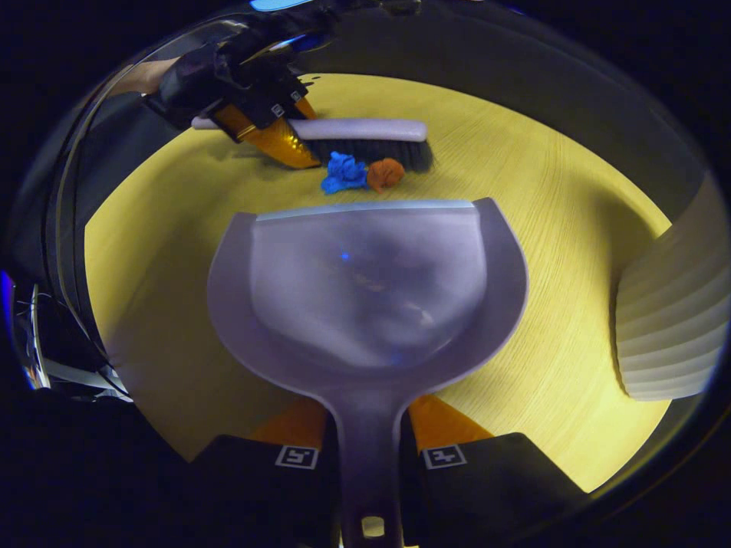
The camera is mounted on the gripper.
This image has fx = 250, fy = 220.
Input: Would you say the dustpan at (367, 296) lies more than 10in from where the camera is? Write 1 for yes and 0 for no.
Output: 0
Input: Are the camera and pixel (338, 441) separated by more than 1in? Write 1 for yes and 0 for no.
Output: 1
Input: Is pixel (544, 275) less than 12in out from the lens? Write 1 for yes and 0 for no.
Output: 1
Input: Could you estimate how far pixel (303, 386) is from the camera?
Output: about 4.3in
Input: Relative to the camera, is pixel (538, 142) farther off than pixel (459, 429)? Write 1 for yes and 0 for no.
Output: 1
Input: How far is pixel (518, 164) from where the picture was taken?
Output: about 8.7in
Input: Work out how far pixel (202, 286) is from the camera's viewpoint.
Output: about 7.5in
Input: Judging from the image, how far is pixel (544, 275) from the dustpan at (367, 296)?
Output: about 5.8in
